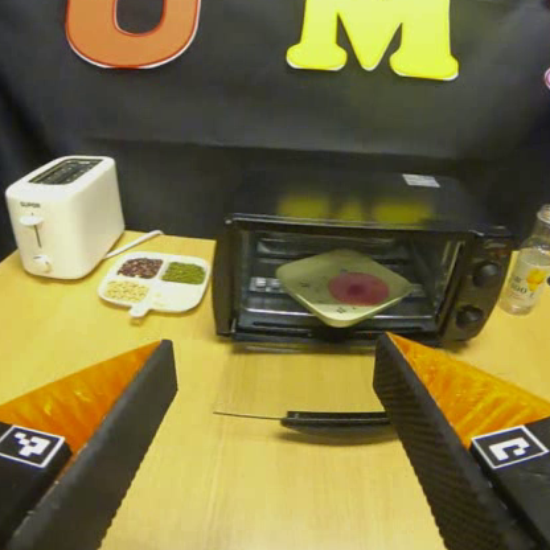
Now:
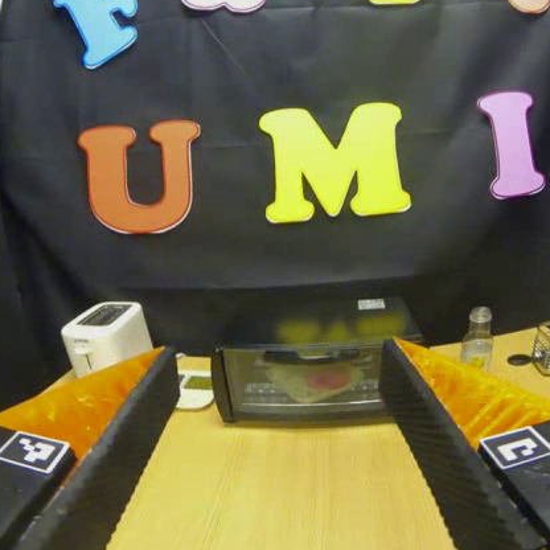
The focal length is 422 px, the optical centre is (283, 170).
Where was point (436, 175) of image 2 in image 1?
[489, 49]
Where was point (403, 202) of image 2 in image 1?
[450, 70]
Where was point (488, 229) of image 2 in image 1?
[536, 121]
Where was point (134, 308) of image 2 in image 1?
[104, 165]
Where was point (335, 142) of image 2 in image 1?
out of view
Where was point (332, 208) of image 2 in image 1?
[368, 60]
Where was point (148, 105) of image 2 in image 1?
out of view
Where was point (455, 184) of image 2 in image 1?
[507, 63]
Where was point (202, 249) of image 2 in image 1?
[202, 93]
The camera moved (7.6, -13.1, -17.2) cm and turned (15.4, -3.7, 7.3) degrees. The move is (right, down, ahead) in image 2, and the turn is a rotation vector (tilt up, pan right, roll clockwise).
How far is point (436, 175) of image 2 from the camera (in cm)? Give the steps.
In image 1: (489, 49)
Lens distortion: too large to triangulate
Depth by eye: about 93.9 cm
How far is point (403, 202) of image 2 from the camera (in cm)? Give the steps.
In image 1: (450, 70)
Lens distortion: too large to triangulate
Depth by eye: about 94.2 cm
